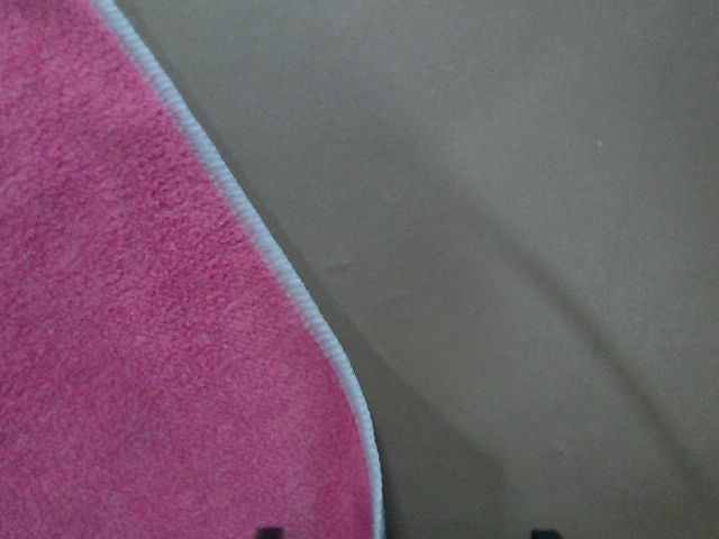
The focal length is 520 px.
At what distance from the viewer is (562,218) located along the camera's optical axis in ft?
0.540

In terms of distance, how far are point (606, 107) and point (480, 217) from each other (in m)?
0.052

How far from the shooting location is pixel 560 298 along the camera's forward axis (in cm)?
16.6

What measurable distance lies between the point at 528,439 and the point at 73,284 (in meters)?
0.155

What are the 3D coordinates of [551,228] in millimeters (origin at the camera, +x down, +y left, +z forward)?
(-12, -60, 165)

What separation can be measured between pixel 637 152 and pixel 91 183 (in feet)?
0.567

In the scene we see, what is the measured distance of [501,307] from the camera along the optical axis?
16.6 cm

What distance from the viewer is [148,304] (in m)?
0.167

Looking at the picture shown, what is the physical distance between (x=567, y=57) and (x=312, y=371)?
0.127 m

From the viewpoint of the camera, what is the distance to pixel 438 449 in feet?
0.555

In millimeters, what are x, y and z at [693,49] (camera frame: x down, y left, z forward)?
(-68, -104, 161)

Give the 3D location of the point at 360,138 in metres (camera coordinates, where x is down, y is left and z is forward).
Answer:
(-0.041, 0.000, 0.165)

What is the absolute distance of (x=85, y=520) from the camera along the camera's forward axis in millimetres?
171

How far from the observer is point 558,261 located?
165 millimetres

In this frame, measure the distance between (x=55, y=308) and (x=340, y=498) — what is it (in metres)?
0.111

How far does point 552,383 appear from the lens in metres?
0.167

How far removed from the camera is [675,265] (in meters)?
0.164

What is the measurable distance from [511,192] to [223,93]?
97mm
